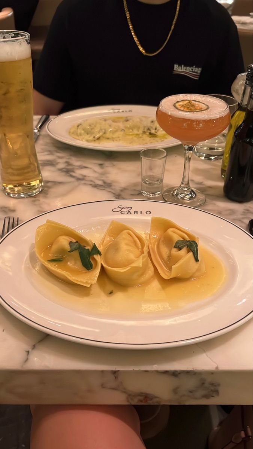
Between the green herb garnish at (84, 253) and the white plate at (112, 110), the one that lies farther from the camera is the white plate.
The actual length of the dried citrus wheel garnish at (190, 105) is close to 0.05 m.
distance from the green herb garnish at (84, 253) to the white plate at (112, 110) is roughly 0.54 m
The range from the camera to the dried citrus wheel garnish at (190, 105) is 0.84 m.
